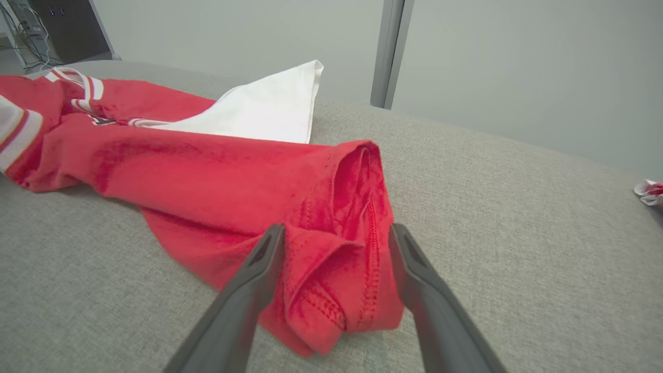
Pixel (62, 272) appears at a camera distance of 140 millimetres.
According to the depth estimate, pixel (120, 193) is 168 millimetres from the camera.
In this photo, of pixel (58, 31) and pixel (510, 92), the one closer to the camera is pixel (510, 92).
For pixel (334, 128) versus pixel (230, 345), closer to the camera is pixel (230, 345).
